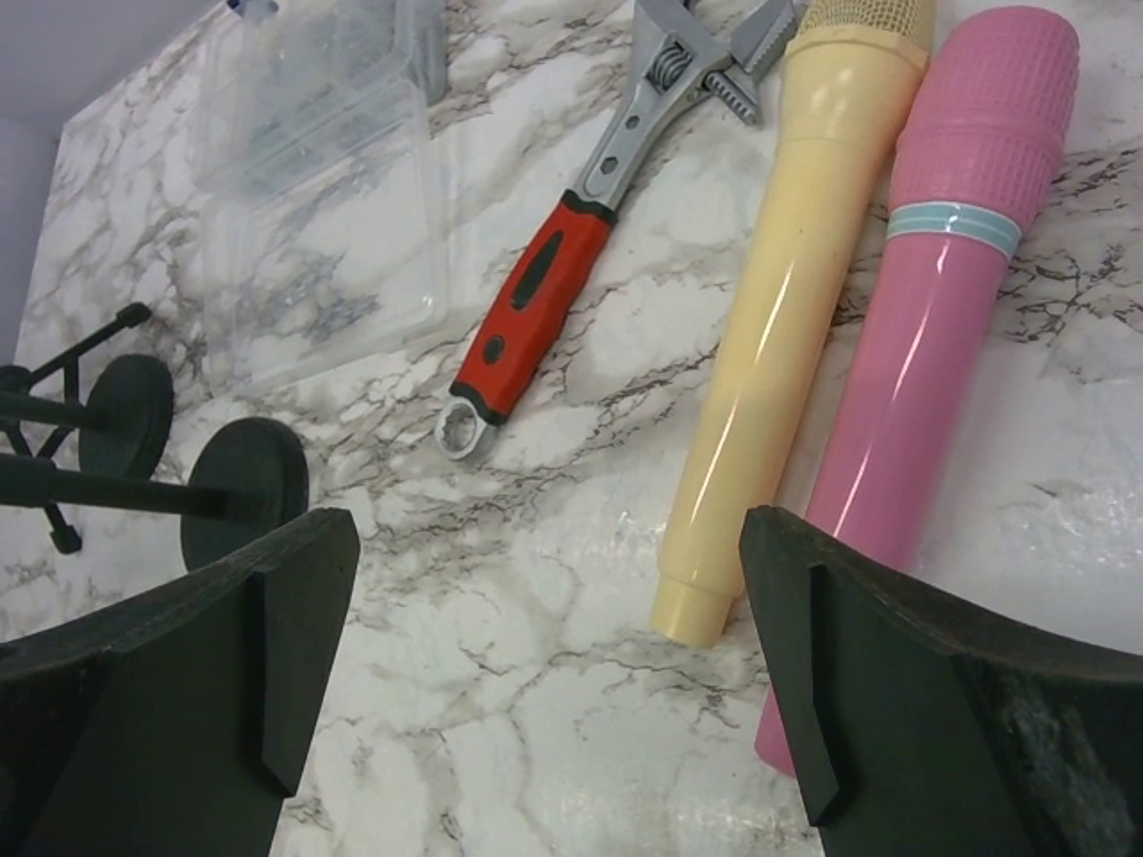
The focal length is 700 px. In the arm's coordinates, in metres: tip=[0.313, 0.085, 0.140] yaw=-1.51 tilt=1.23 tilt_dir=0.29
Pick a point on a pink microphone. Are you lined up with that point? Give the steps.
Pink microphone: at (983, 138)
Spot straight below the gripper: (725, 563)
Offset right in the picture ≈ 0.094 m
Offset up in the picture ≈ 0.110 m
Picture right, in the arm's axes = (cos(yaw), sin(yaw)) = (cos(-1.51), sin(-1.51)) = (0.061, -0.998)
Picture up, in the arm's axes = (-sin(yaw), cos(yaw)) = (0.998, 0.061)
Move = offset right × picture right + offset up × picture up = 0.094 × (0.061, -0.998) + 0.110 × (0.998, 0.061) = (0.116, -0.087) m
New position = tip + move = (0.313, 0.085) + (0.116, -0.087) = (0.429, -0.002) m
Distance to move = √(0.116² + (-0.087)²) = 0.145 m
Lined up (within 0.02 m)? 0.145 ≥ 0.02, so no
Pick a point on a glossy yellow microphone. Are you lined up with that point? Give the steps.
Glossy yellow microphone: at (859, 52)
Spot straight below the gripper: (725, 563)
Offset right in the picture ≈ 0.066 m
Offset up in the picture ≈ 0.152 m
Picture right, in the arm's axes = (cos(yaw), sin(yaw)) = (cos(-1.51), sin(-1.51)) = (0.061, -0.998)
Picture up, in the arm's axes = (-sin(yaw), cos(yaw)) = (0.998, 0.061)
Move = offset right × picture right + offset up × picture up = 0.066 × (0.061, -0.998) + 0.152 × (0.998, 0.061) = (0.156, -0.057) m
New position = tip + move = (0.313, 0.085) + (0.156, -0.057) = (0.469, 0.028) m
Distance to move = √(0.156² + (-0.057)²) = 0.166 m
Lined up (within 0.02 m)? 0.166 ≥ 0.02, so no
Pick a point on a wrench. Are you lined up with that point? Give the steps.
Wrench: at (681, 66)
Spot straight below the gripper: (725, 563)
Offset right in the picture ≈ -0.005 m
Offset up in the picture ≈ 0.209 m
Picture right, in the arm's axes = (cos(yaw), sin(yaw)) = (cos(-1.51), sin(-1.51)) = (0.061, -0.998)
Picture up, in the arm's axes = (-sin(yaw), cos(yaw)) = (0.998, 0.061)
Move = offset right × picture right + offset up × picture up = -0.005 × (0.061, -0.998) + 0.209 × (0.998, 0.061) = (0.208, 0.018) m
New position = tip + move = (0.313, 0.085) + (0.208, 0.018) = (0.521, 0.103) m
Distance to move = √(0.208² + 0.018²) = 0.209 m
Lined up (within 0.02 m)? 0.209 ≥ 0.02, so no
